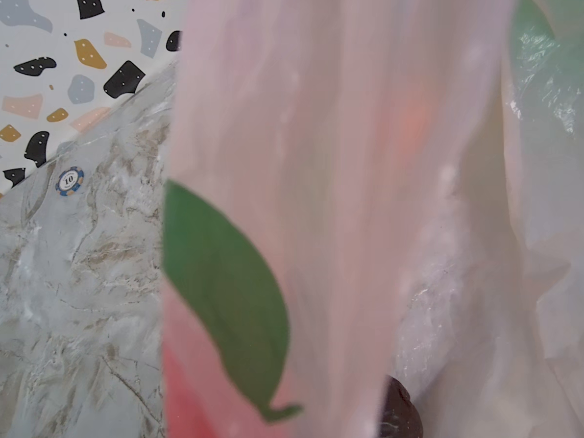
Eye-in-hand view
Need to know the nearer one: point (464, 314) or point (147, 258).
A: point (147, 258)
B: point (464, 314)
B
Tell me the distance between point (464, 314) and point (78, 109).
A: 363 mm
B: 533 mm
B
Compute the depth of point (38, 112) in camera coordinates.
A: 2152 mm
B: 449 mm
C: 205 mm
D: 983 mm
B
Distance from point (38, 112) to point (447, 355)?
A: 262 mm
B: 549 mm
B
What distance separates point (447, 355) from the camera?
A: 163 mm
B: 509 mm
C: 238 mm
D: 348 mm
C
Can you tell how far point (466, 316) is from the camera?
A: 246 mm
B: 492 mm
A
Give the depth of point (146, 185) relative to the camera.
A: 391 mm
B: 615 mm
A
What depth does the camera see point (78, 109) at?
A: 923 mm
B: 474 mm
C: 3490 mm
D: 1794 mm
B
